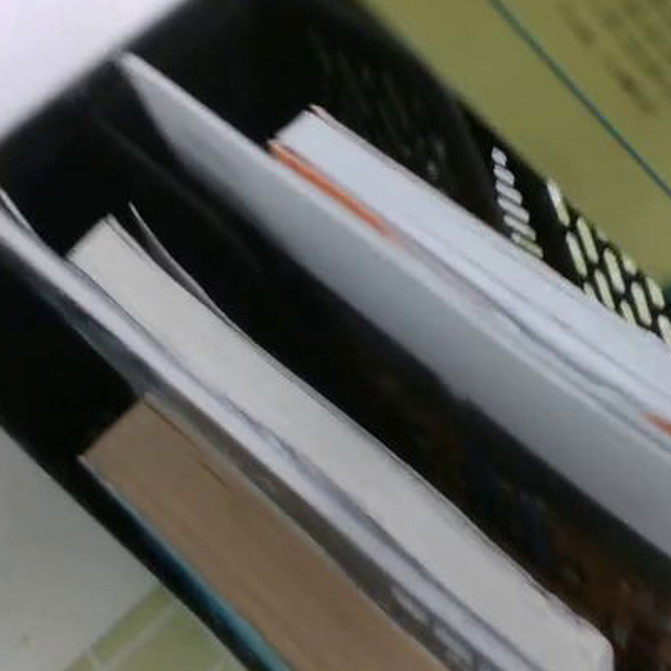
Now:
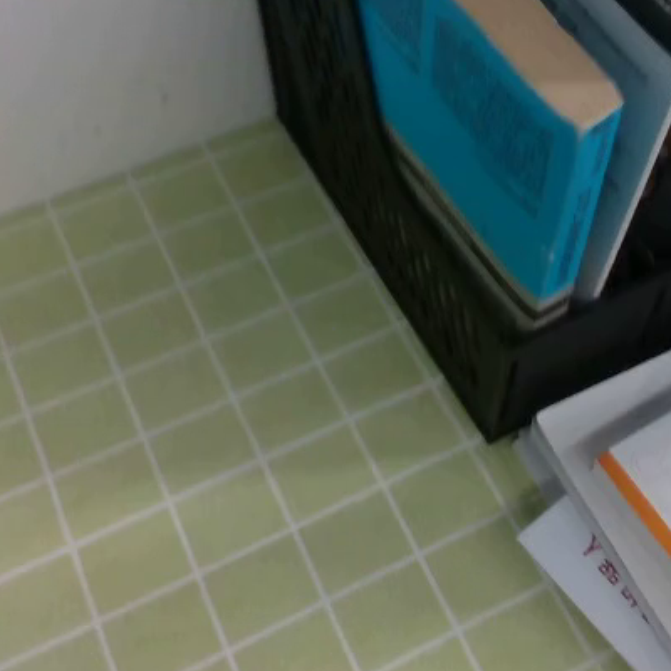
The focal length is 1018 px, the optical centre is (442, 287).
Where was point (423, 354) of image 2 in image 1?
out of view
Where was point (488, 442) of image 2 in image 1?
out of view
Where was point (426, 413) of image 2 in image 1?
out of view
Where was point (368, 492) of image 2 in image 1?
out of view
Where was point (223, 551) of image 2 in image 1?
out of view
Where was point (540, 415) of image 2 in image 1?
out of view
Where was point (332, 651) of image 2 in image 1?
out of view
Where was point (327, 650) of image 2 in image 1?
out of view
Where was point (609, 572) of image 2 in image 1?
out of view
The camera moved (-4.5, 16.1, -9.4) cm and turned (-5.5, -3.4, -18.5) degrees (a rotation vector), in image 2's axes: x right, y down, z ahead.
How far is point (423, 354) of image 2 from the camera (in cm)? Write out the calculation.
Match in image 1: out of view, so can't triangulate
Estimated depth ≈ 56.4 cm
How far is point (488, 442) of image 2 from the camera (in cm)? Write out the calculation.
Match in image 1: out of view, so can't triangulate
Estimated depth ≈ 53.1 cm
